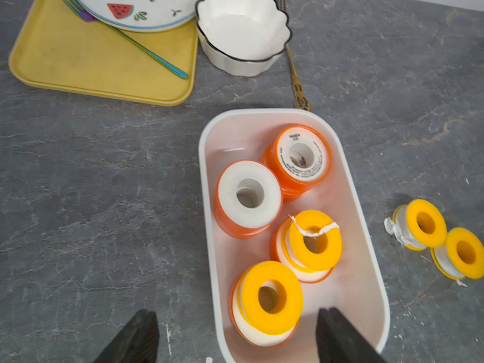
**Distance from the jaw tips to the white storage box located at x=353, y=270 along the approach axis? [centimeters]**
14.8 cm

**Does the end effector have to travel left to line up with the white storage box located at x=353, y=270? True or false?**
False

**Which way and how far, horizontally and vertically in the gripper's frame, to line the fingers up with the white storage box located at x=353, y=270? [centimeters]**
12.5 cm right, 13.4 cm down

